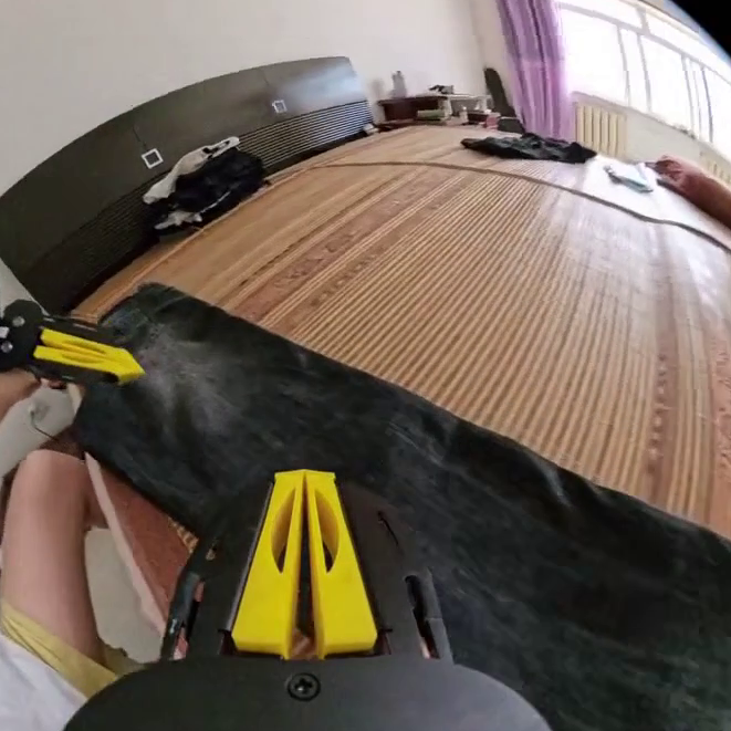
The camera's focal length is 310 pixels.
Seen from the camera, which is farther off, point (x=293, y=221) or point (x=426, y=302)?
point (x=293, y=221)
From point (x=293, y=221), how far is point (x=459, y=459) in centimetres? Round it. Leave out the unit.
76
Tell which is farther away: point (x=459, y=459) or point (x=477, y=178).
point (x=477, y=178)
How far does the camera sit from point (x=153, y=302) in centimetres? Round it. Leave out the unit.
61
